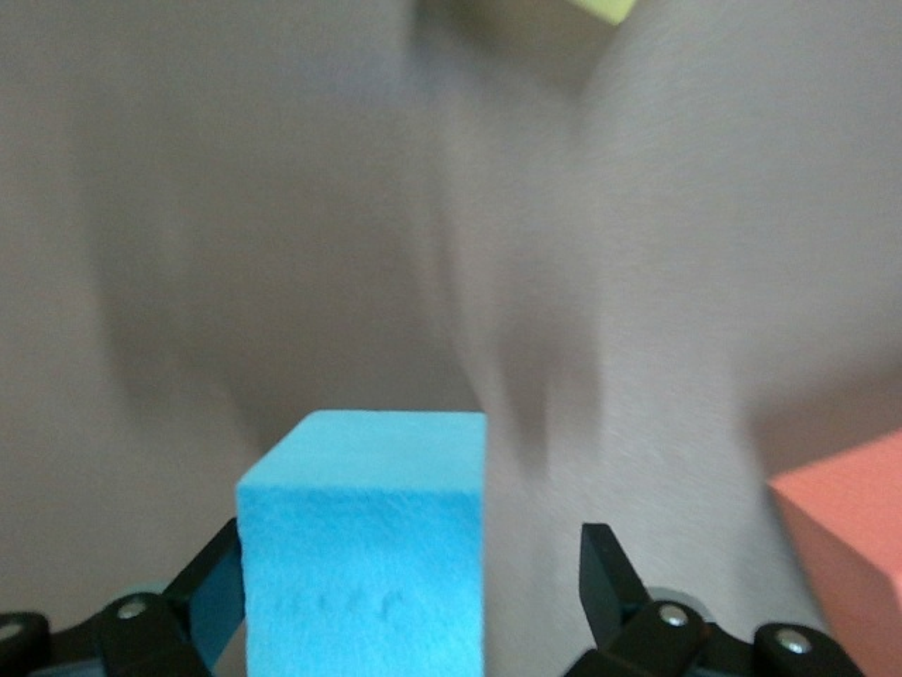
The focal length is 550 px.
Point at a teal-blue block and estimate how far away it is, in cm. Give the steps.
Location: (361, 508)
Edges: (243, 543), (481, 543)
Span in pixels = 481 - 243 = 238 px
True span: about 5.5 cm
Distance = focal length * true span / span in pixels = 550 * 5.5 / 238 = 12.7 cm
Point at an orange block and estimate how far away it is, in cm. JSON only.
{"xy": [840, 501], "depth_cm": 15.4}
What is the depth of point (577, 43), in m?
0.16
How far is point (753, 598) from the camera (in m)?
0.18
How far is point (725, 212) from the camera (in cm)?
16.7
